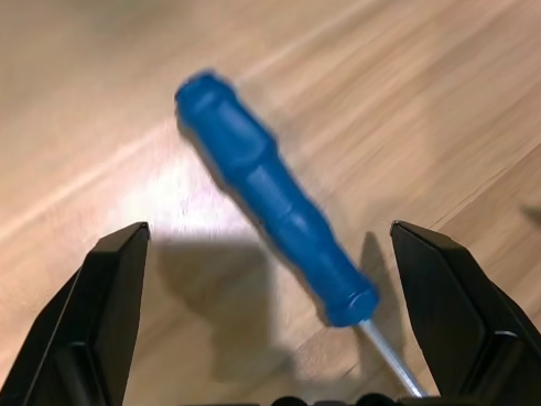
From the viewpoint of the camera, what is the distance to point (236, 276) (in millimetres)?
154

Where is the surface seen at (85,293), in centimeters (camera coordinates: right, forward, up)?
(-3.7, 8.4, -1.8)

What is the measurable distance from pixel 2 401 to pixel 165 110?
111 mm

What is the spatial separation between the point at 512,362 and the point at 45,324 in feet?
0.28

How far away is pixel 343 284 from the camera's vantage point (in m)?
0.14

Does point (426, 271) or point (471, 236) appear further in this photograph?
point (471, 236)

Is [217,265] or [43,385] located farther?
[217,265]

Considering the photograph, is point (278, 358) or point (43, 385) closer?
point (43, 385)

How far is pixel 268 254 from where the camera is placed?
157 mm

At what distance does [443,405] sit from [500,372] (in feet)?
0.09

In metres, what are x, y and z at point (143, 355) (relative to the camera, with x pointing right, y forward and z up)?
(-0.044, 0.146, -0.053)

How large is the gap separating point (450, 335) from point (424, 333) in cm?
1.4

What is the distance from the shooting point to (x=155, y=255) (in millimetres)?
151

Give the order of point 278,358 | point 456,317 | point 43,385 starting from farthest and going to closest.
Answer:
point 278,358
point 456,317
point 43,385

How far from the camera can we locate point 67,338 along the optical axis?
73 mm

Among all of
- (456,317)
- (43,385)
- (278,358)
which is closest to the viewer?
(43,385)

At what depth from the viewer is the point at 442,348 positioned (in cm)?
9.7

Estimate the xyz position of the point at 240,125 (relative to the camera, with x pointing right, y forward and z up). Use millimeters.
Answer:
(-9, 138, 24)

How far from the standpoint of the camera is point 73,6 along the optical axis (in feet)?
0.51

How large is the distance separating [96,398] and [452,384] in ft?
0.24

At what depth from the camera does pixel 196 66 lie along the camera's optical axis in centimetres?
15.8

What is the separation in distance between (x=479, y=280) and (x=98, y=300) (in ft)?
0.26

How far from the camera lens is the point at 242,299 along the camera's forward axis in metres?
0.15
